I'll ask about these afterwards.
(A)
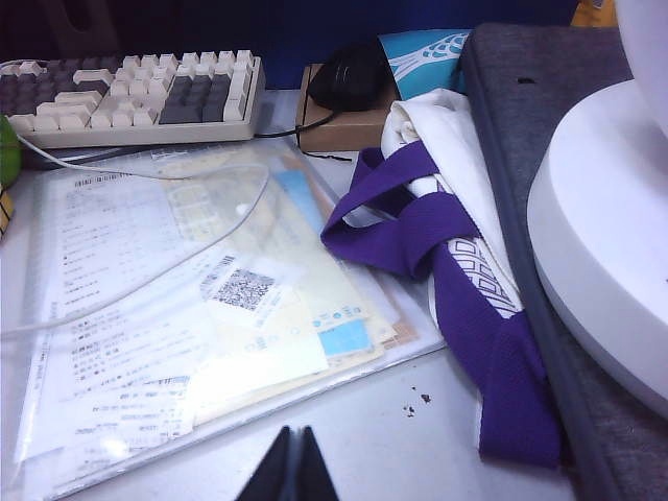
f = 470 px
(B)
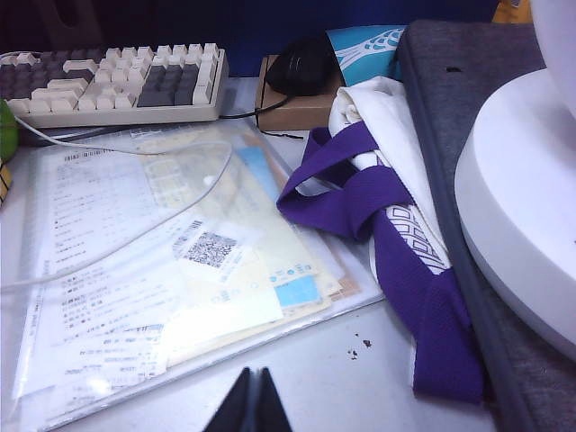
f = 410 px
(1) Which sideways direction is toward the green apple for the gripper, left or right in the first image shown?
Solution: Left.
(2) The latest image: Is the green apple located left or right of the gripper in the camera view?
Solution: Left.
